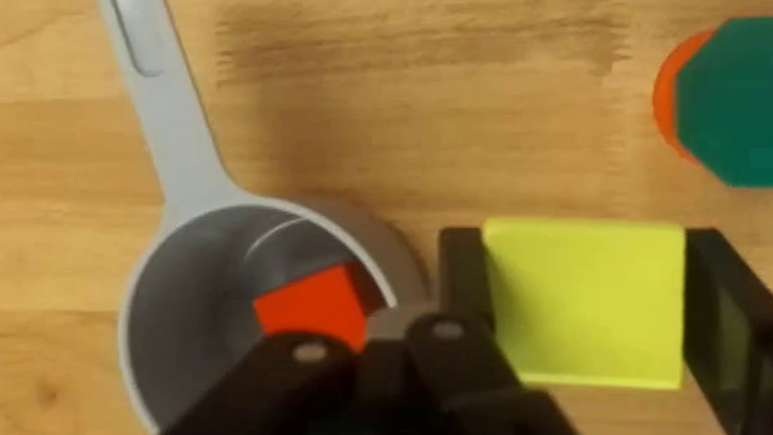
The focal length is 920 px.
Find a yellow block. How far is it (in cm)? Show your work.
Pixel: (584, 273)
Opposite edges: (580, 384), (584, 219)
Apparent size = sqrt((584 - 580)^2 + (384 - 219)^2) = 165 px
Real size: about 2.8 cm
Depth = focal length * real size / apparent size = 920 * 2.8 / 165 = 15.6 cm
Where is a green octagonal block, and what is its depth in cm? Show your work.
Pixel: (767, 85)
Opposite edges: (767, 16), (767, 187)
Apparent size = 187 - 16 = 171 px
Real size: about 3.7 cm
Depth = focal length * real size / apparent size = 920 * 3.7 / 171 = 19.9 cm
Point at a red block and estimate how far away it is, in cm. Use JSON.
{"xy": [327, 301], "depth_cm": 27.5}
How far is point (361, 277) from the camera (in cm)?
27.9
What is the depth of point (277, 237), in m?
0.304
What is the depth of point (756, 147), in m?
0.200
